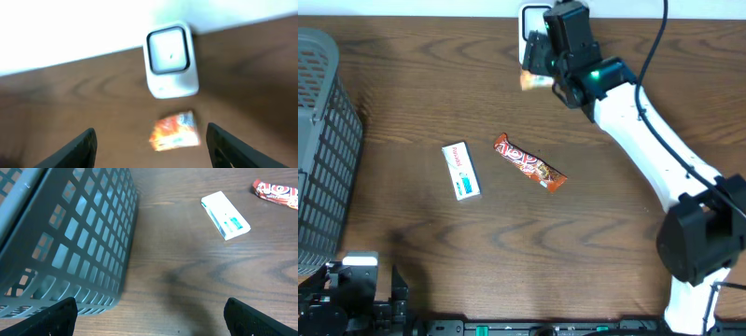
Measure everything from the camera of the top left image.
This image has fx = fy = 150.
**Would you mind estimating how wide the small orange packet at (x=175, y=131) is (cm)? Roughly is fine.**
6

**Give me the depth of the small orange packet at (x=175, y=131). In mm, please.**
282

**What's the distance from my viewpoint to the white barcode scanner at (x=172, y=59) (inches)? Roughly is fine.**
11

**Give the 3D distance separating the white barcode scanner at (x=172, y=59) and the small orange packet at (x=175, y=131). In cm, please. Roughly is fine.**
13

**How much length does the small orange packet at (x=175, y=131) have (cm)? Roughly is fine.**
9

